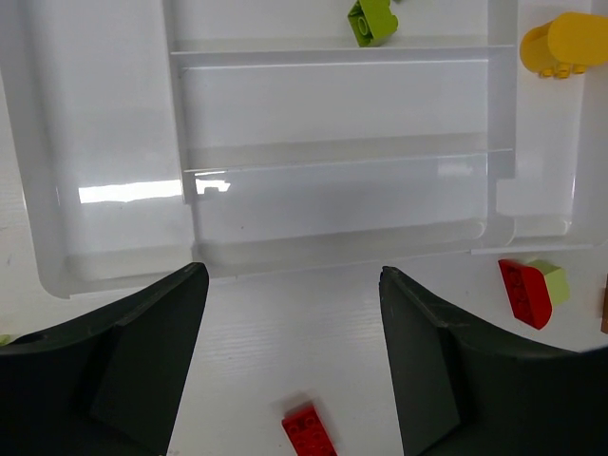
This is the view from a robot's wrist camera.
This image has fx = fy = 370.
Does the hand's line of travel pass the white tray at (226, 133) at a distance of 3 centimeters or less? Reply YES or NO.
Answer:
NO.
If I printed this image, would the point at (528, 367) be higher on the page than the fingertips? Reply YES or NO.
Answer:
NO.
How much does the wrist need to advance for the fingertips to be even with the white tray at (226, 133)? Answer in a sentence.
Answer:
Along the gripper's pointing direction, the white tray at (226, 133) lies ahead of the fingertips by 16.5 centimeters.
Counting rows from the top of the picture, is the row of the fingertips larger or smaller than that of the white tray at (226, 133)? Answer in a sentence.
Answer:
The row number is larger for the fingertips.
